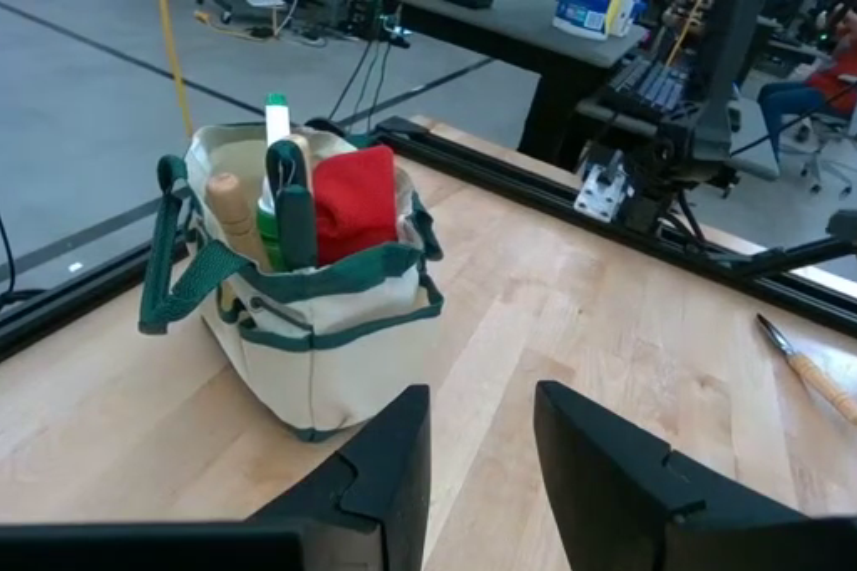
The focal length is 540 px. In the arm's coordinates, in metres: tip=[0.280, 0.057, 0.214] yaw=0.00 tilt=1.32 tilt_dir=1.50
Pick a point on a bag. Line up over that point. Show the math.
Bag: at (325, 332)
Going straight down, the gripper lands: below the image
Error right in the image ≈ -0.039 m
Error up in the image ≈ 0.148 m
Image right, in the arm's axes = (cos(yaw), sin(yaw)) = (cos(0.00), sin(0.00)) = (1.000, 0.000)
Image up, in the arm's axes = (-sin(yaw), cos(yaw)) = (0.000, 1.000)
Move = error right × image right + error up × image up = -0.039 × (1.000, 0.000) + 0.148 × (0.000, 1.000) = (-0.039, 0.148) m
Goal = tip + move = (0.280, 0.057) + (-0.039, 0.148) = (0.241, 0.205) m
Length of the move = √((-0.039)² + 0.148²) = 0.153 m
Lined up before the move (within 0.02 m)? 0.153 ≥ 0.02, so no
